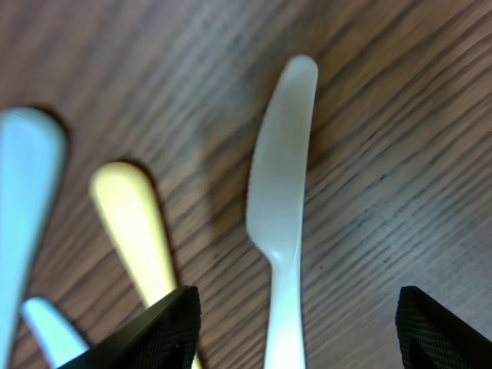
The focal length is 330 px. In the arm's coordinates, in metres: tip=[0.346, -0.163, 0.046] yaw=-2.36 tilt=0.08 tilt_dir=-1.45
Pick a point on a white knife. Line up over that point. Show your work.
White knife: pixel (276, 191)
Going straight down, the gripper lands at: (287, 225)
Offset right in the picture ~ -0.005 m
Offset up in the picture ~ 0.015 m
Picture right, in the arm's axes = (cos(yaw), sin(yaw)) = (cos(-2.36), sin(-2.36)) = (-0.710, -0.704)
Picture up, in the arm's axes = (-sin(yaw), cos(yaw)) = (0.704, -0.710)
Move = offset right * picture right + offset up * picture up = -0.005 * (-0.710, -0.704) + 0.015 * (0.704, -0.710) = (0.014, -0.007) m
Goal = tip + move = (0.346, -0.163) + (0.014, -0.007) = (0.360, -0.170) m
Length of the move = sqrt(0.014**2 + (-0.007)**2) = 0.016 m
Lined up already (within 0.02 m)? 0.016 < 0.02, so yes
